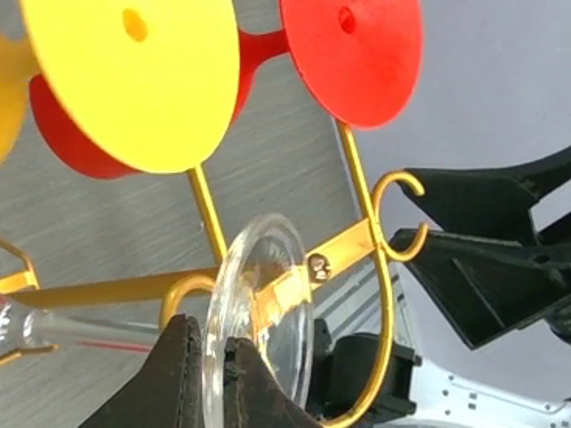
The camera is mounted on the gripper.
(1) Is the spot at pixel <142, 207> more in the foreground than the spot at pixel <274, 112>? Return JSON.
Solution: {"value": true}
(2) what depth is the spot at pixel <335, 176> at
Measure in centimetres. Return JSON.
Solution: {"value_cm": 88.6}
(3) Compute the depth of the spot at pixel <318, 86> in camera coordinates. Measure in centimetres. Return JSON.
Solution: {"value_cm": 22.5}
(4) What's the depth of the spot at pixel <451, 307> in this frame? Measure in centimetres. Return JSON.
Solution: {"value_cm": 40.1}
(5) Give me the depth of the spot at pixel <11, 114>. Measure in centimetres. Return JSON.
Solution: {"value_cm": 20.2}
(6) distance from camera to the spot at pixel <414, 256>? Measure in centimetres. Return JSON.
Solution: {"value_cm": 39.3}
